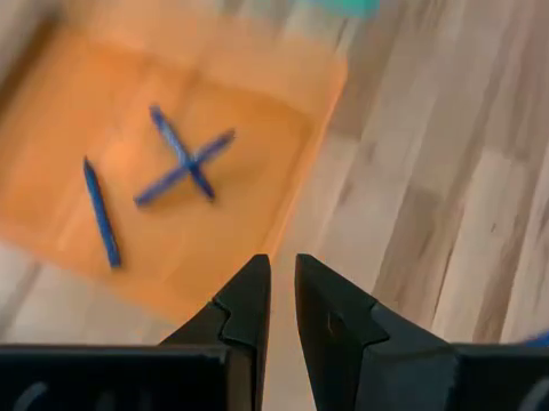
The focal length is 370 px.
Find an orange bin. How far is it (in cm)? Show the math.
Pixel: (126, 56)
Endpoints: (8, 78), (293, 203)
Span in pixels = √((293 - 8)² + (203 - 78)²) = 311 px
Real span ≈ 25.2 cm
Distance from the camera = focal length × real span / span in pixels = 370 × 25.2 / 311 = 30.0 cm
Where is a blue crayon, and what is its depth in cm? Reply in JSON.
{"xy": [93, 183], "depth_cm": 27.8}
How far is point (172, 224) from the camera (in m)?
0.272
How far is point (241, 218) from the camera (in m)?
0.271
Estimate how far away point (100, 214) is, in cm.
27.1
